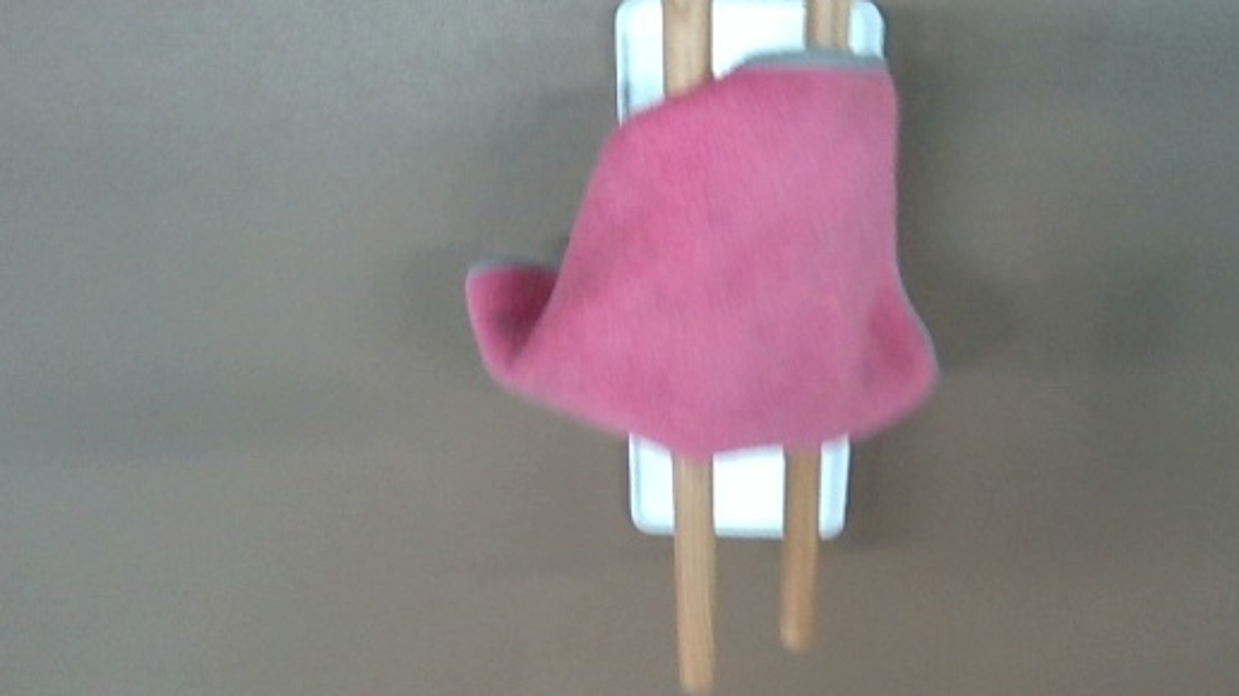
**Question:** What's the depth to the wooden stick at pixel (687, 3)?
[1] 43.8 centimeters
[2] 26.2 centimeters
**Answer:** 2

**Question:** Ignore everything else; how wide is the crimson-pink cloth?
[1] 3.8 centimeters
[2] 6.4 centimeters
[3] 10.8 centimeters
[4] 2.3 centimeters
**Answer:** 3

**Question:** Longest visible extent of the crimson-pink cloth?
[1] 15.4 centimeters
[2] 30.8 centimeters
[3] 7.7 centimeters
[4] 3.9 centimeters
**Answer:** 1

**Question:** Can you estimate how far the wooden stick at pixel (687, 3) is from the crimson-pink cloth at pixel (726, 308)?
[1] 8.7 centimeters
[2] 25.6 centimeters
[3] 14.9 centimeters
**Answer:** 1

